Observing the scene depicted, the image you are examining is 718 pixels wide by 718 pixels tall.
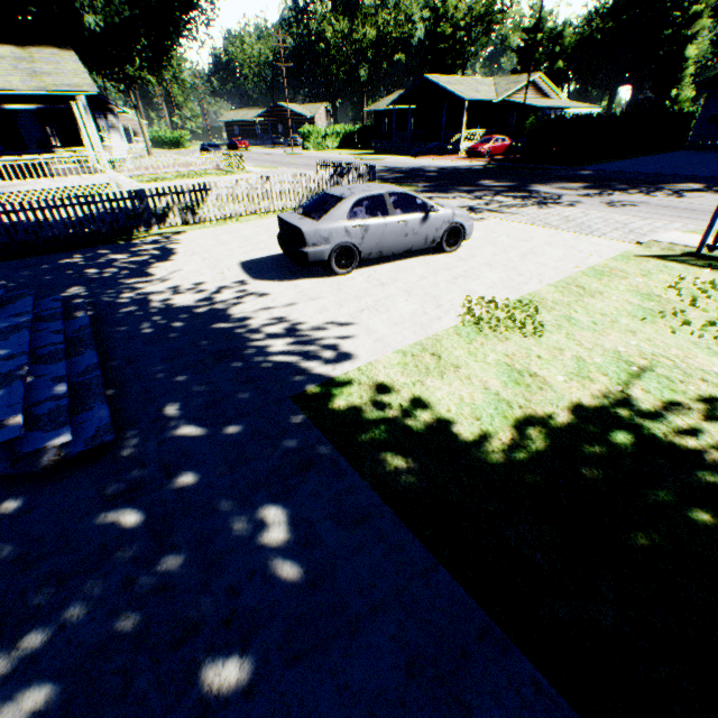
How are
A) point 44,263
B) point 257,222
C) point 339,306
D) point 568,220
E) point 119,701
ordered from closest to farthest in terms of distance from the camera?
point 119,701 → point 339,306 → point 44,263 → point 568,220 → point 257,222

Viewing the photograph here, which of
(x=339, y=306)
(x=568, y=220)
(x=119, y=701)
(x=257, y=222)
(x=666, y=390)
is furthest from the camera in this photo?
(x=257, y=222)

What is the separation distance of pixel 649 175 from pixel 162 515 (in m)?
26.2

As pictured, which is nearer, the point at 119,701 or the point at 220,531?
the point at 119,701

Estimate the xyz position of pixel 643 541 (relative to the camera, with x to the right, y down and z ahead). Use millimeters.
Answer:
(2223, 1425, 2807)

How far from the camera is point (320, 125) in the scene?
242ft

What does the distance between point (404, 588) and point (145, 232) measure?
13409 mm

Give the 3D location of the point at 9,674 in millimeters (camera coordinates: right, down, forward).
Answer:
(-2166, 1957, 2225)

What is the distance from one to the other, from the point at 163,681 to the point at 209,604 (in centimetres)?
44

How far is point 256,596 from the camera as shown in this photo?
2557mm

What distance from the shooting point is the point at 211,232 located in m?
11.7

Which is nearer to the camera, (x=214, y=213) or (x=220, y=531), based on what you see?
(x=220, y=531)

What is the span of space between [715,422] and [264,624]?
15.8ft

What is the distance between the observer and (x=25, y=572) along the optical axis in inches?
108

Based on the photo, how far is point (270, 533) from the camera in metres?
2.95

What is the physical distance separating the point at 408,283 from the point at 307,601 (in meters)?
6.13

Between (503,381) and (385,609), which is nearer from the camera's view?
(385,609)

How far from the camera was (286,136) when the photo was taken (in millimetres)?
73625

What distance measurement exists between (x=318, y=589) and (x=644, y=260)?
970cm

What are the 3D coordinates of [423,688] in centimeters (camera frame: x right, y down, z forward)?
(38, 194, 211)

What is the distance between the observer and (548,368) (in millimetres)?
4789

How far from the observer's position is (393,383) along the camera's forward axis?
462 cm

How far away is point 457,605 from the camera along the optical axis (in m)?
2.47
